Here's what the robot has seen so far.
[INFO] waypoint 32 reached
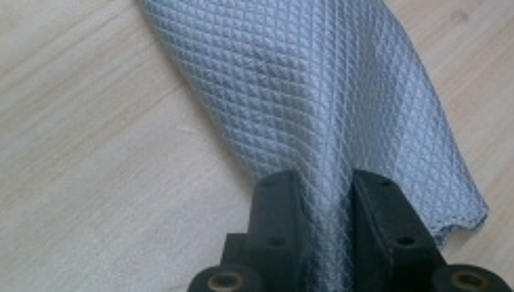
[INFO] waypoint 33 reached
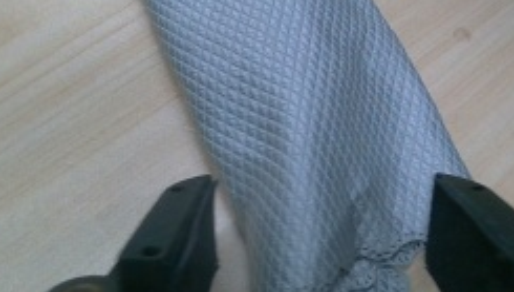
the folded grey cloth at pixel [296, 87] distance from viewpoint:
10 cm
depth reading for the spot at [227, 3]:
12 cm
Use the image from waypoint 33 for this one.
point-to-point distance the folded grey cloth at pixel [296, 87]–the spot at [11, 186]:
8 cm
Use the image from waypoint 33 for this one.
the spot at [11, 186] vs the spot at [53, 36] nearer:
The spot at [11, 186]
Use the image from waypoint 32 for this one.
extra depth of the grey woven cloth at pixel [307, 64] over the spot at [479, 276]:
4 cm
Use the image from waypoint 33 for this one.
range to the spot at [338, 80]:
11 cm
